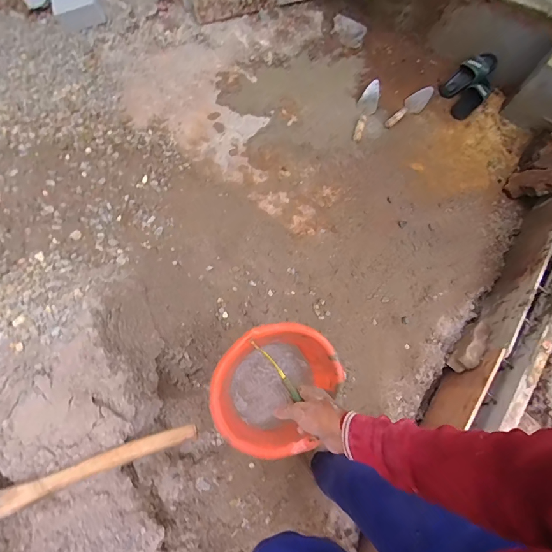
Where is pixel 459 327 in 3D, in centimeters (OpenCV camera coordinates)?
(70.2, 19.9, 136.3)

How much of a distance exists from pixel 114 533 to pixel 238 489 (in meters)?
0.387

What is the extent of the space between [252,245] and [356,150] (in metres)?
0.669

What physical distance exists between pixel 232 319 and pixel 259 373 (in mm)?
414

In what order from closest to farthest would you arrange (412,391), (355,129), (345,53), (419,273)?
1. (412,391)
2. (419,273)
3. (355,129)
4. (345,53)

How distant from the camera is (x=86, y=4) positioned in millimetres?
1671

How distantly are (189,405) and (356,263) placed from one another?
0.811m

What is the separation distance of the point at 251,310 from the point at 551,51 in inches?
62.45

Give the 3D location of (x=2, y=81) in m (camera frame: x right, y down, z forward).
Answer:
(-1.107, -0.788, 1.440)

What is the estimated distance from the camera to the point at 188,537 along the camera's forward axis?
3.118 ft

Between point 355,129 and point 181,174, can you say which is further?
point 355,129

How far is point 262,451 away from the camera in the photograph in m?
0.746

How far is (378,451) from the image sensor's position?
0.458 meters

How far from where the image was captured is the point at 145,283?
45.93 inches

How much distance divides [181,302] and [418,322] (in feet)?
2.905

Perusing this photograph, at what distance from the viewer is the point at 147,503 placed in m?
0.906

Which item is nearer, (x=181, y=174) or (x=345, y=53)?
(x=181, y=174)

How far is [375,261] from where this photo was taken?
143.7cm

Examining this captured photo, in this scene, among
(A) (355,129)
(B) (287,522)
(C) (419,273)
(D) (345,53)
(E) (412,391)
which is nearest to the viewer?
(B) (287,522)

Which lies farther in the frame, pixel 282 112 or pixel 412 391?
pixel 282 112

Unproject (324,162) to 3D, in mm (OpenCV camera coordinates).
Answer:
(214, -503, 1584)

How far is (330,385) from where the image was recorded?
841 mm

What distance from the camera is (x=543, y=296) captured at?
1.379 m
